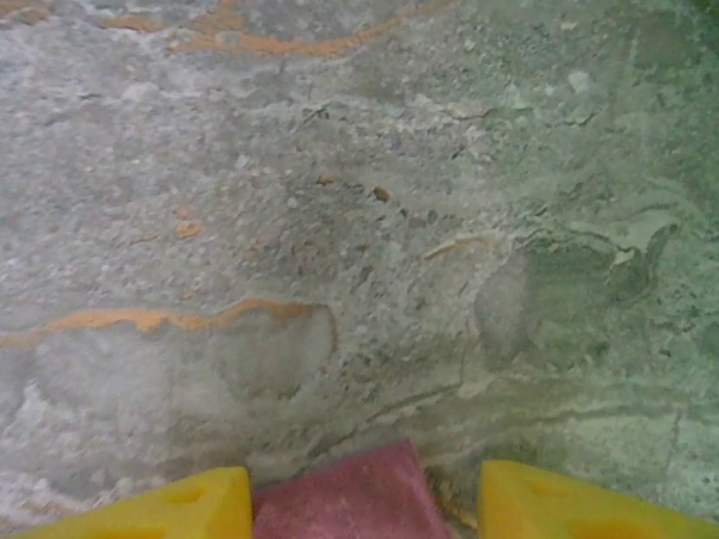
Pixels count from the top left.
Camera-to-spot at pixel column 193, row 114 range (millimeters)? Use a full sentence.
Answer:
Along the camera's viewing axis, the spot at pixel column 193, row 114 is 90mm out.
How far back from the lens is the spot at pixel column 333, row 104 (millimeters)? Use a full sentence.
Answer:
The spot at pixel column 333, row 104 sits 89mm from the camera.
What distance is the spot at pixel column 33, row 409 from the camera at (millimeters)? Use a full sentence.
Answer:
Measured from the camera, the spot at pixel column 33, row 409 is 95mm away.
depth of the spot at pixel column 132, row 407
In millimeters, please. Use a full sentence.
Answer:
The camera is separated from the spot at pixel column 132, row 407 by 95mm.
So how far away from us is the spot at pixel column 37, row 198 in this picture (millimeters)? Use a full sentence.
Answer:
The range from the camera to the spot at pixel column 37, row 198 is 91mm.
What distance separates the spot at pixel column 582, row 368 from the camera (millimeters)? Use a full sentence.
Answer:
Along the camera's viewing axis, the spot at pixel column 582, row 368 is 93mm out.
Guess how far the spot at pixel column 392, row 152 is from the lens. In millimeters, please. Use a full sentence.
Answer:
Looking through the camera, the spot at pixel column 392, row 152 is about 90mm away.
